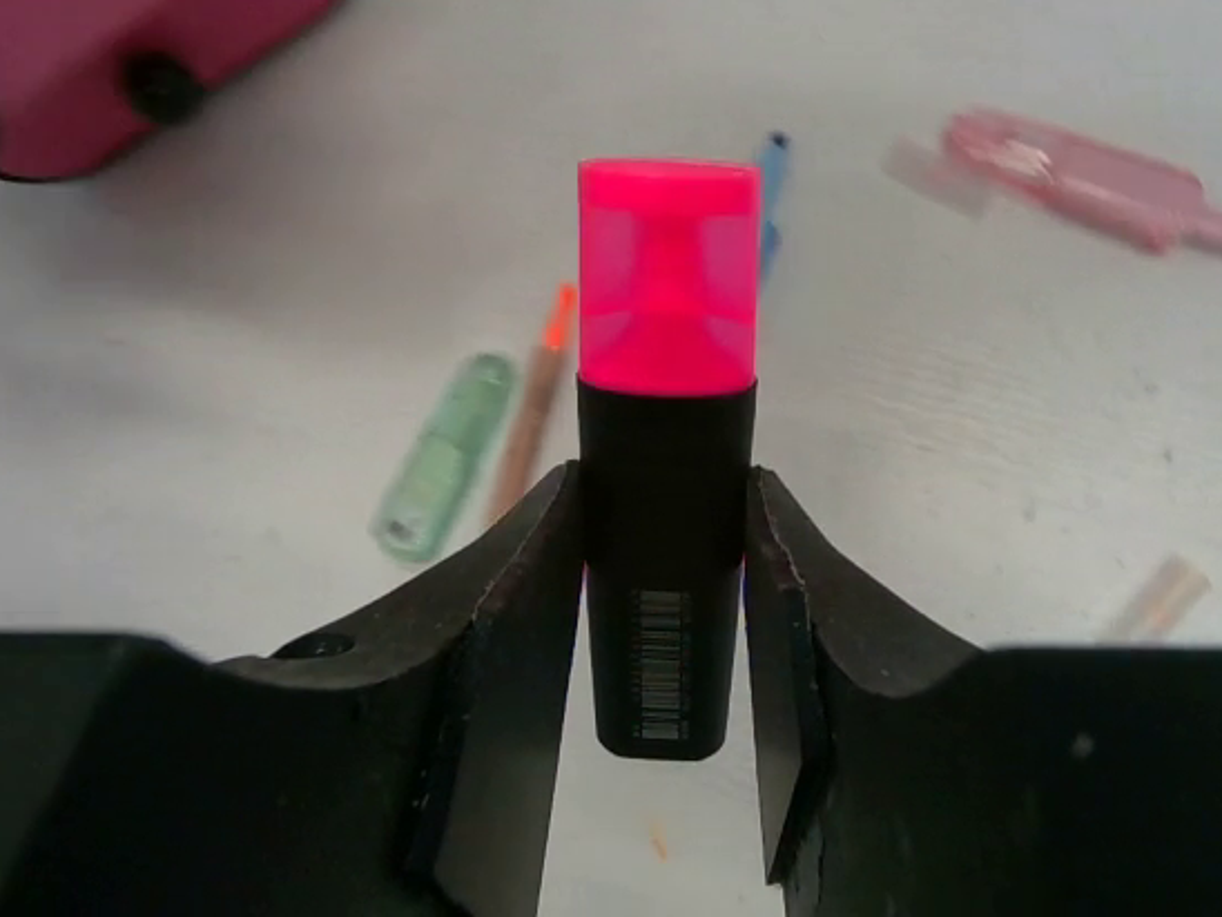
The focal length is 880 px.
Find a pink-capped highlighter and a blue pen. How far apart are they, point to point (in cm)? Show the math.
Pink-capped highlighter: at (670, 230), depth ≈ 12.2 cm
Blue pen: at (774, 159), depth ≈ 32.5 cm
Offset in the image plane ≈ 7.2 cm
Depth offset = 32.5 - 12.2 = 20.3 cm
Distance = √(offset in the image plane² + depth offset²) = √(7.2² + 20.3²) = 21.5 cm
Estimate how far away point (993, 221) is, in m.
0.306
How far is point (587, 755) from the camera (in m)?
0.316
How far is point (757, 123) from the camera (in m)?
0.333
